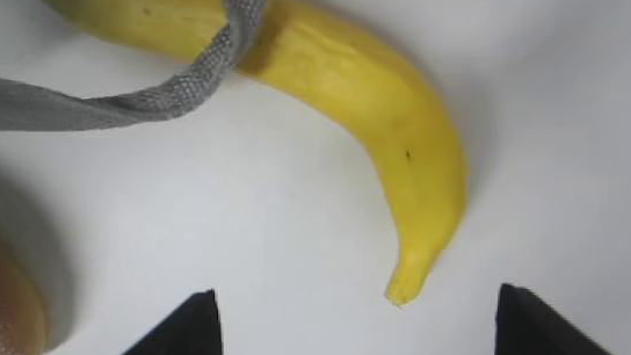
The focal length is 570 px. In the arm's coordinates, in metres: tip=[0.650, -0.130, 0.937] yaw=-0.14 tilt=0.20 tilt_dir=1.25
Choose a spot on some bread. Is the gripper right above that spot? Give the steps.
Bread: pixel (6, 324)
Going straight down, the gripper lands at: (339, 192)
Error right in the picture ≈ -0.134 m
Error up in the picture ≈ -0.044 m
Picture right, in the arm's axes = (cos(yaw), sin(yaw)) = (cos(-0.14), sin(-0.14)) = (0.990, -0.140)
Picture up, in the arm's axes = (-sin(yaw), cos(yaw)) = (0.140, 0.990)
Move = error right · picture right + error up · picture up = -0.134 · (0.990, -0.140) + (-0.044) · (0.140, 0.990) = (-0.139, -0.025) m
Target = tip + move = (0.650, -0.130) + (-0.139, -0.025) = (0.511, -0.155) m
Distance to move = √((-0.139)² + (-0.025)²) = 0.141 m
Lined up (within 0.02 m)? 0.141 ≥ 0.02, so no
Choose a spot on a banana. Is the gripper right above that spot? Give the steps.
Banana: pixel (335, 80)
Going straight down, the gripper lands at: (339, 192)
Error right in the picture ≈ -0.002 m
Error up in the picture ≈ 0.051 m
Picture right, in the arm's axes = (cos(yaw), sin(yaw)) = (cos(-0.14), sin(-0.14)) = (0.990, -0.140)
Picture up, in the arm's axes = (-sin(yaw), cos(yaw)) = (0.140, 0.990)
Move = error right · picture right + error up · picture up = -0.002 · (0.990, -0.140) + 0.051 · (0.140, 0.990) = (0.005, 0.051) m
Target = tip + move = (0.650, -0.130) + (0.005, 0.051) = (0.655, -0.079) m
Distance to move = √(0.005² + 0.051²) = 0.051 m
Lined up (within 0.02 m)? 0.051 ≥ 0.02, so no
